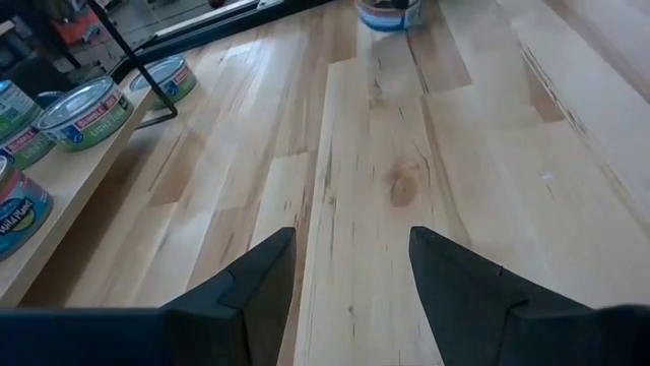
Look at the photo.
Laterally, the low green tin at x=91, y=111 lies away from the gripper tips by 24 cm to the left.
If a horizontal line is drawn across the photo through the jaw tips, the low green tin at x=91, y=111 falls above it.
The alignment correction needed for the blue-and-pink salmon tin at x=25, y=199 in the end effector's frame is 24 cm to the left and 4 cm down.
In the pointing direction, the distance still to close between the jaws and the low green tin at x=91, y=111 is 22 cm.
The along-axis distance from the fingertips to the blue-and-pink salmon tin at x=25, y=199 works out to 13 cm.
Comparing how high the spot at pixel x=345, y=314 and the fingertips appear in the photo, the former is lower.
